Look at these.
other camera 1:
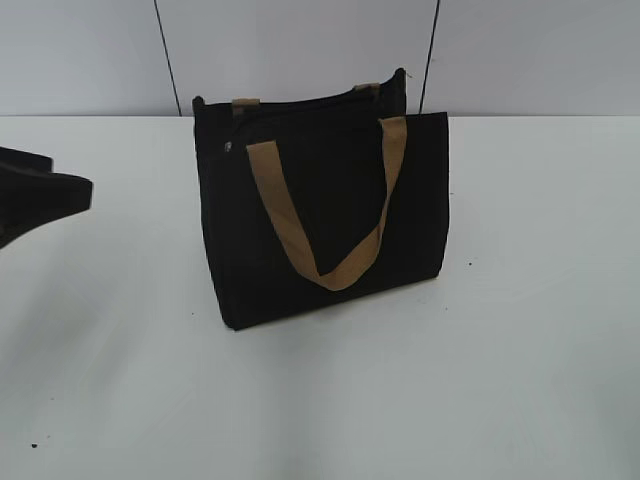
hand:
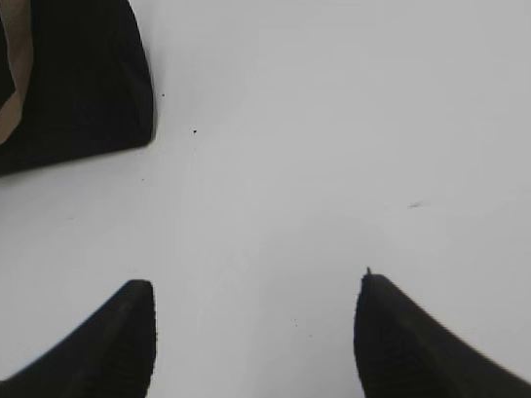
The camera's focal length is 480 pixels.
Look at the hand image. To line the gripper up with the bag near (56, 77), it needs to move 16.1 cm left.
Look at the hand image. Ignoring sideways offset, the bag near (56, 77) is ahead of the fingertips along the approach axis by 31.9 cm.
